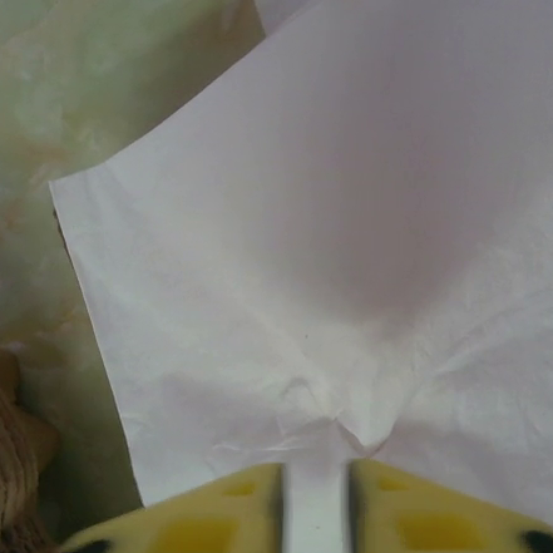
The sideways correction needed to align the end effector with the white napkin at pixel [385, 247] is 1.0 in to the right.
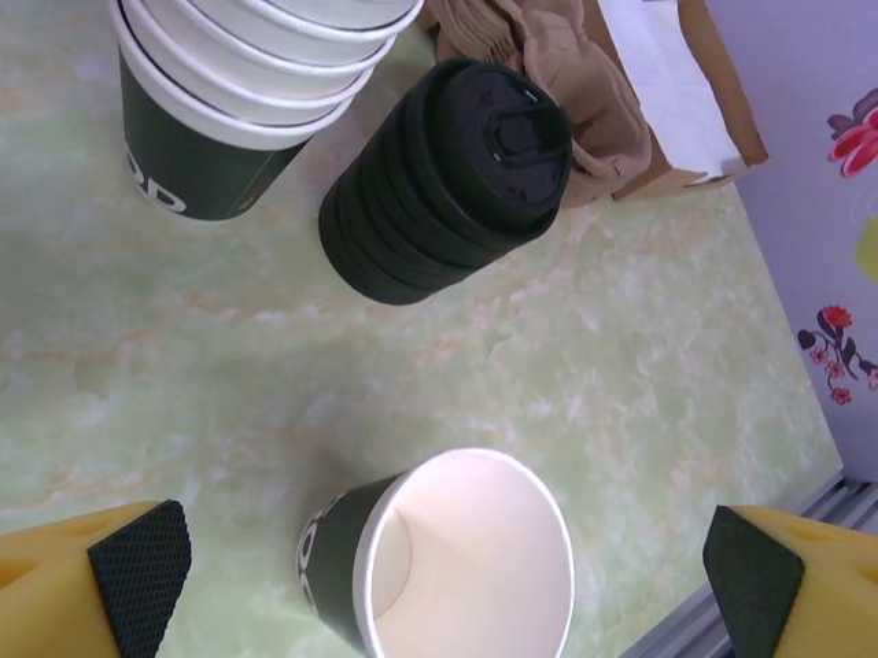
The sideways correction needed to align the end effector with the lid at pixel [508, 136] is 1.0 in to the right.
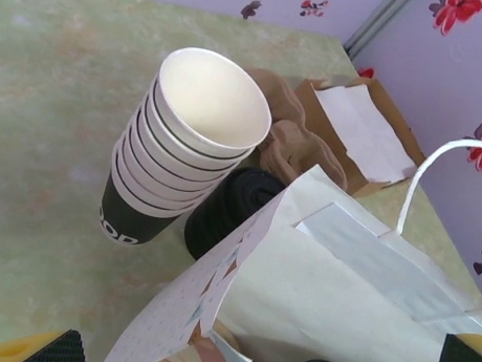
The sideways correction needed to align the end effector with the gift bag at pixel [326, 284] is 1.8 in to the right.
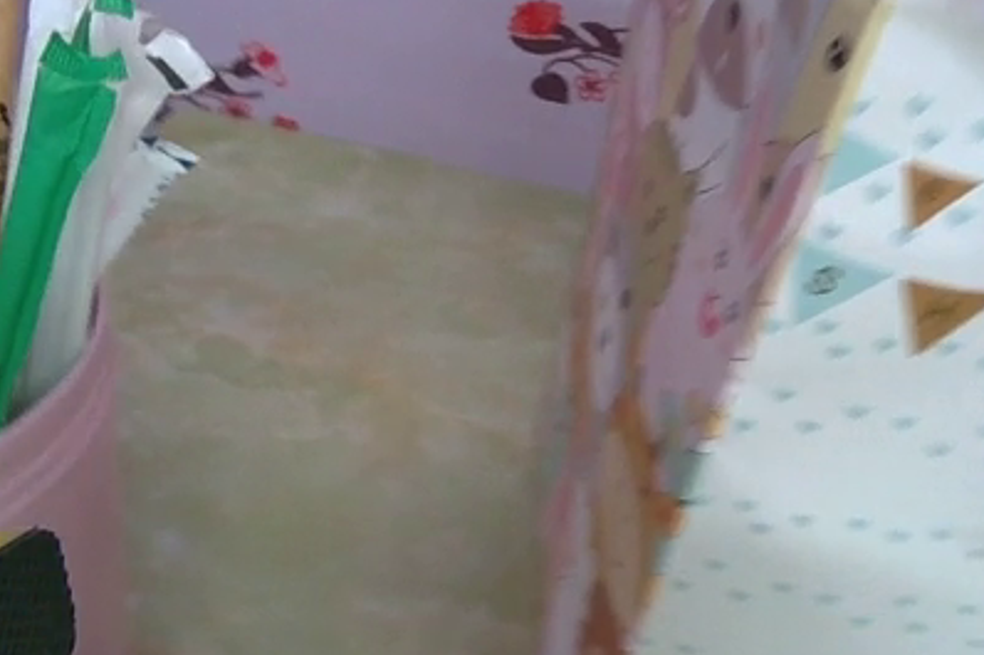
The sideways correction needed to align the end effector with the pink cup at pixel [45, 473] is 3.9 in to the left.
